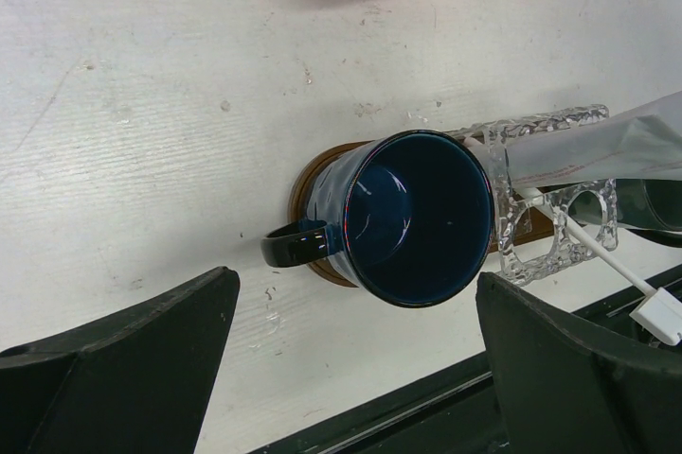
(1) Does the blue mug sit on the left-hand side of the gripper in this picture?
Solution: no
(2) At what distance from the camera does the blue mug appear?
Solution: Relative to the camera, the blue mug sits at a depth of 28.6 centimeters.
